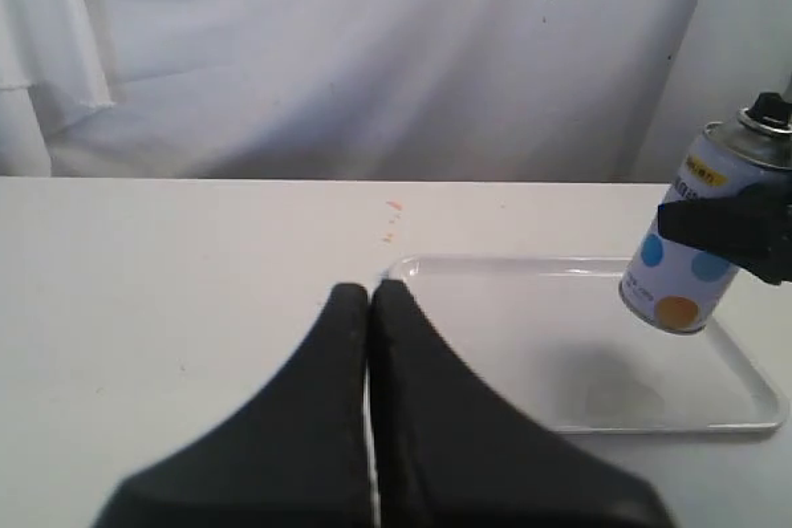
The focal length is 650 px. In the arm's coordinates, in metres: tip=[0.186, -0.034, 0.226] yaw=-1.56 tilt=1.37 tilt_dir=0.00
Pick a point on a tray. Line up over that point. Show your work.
Tray: at (545, 329)
Spot straight below the gripper: below the image
Gap right in the image: about 0.161 m
Gap up in the image: about 0.305 m
Image right, in the arm's axes = (cos(yaw), sin(yaw)) = (cos(-1.56), sin(-1.56)) = (0.011, -1.000)
Image up, in the arm's axes = (-sin(yaw), cos(yaw)) = (1.000, 0.011)
Move = gap right * image right + gap up * image up = 0.161 * (0.011, -1.000) + 0.305 * (1.000, 0.011) = (0.307, -0.158) m
Goal = tip + move = (0.186, -0.034) + (0.307, -0.158) = (0.493, -0.192) m
Length of the move = sqrt(0.307^2 + (-0.158)^2) = 0.345 m
Lined up before moving (within 0.02 m)? 0.345 >= 0.02, so no
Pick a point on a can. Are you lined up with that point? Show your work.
Can: at (673, 285)
Spot straight below the gripper: below the image
Gap right in the image: about 0.198 m
Gap up in the image: about 0.229 m
Image right, in the arm's axes = (cos(yaw), sin(yaw)) = (cos(-1.56), sin(-1.56)) = (0.011, -1.000)
Image up, in the arm's axes = (-sin(yaw), cos(yaw)) = (1.000, 0.011)
Move = gap right * image right + gap up * image up = 0.198 * (0.011, -1.000) + 0.229 * (1.000, 0.011) = (0.231, -0.195) m
Goal = tip + move = (0.186, -0.034) + (0.231, -0.195) = (0.417, -0.229) m
Length of the move = sqrt(0.231^2 + (-0.195)^2) = 0.302 m
Lined up (within 0.02 m)? 0.302 >= 0.02, so no
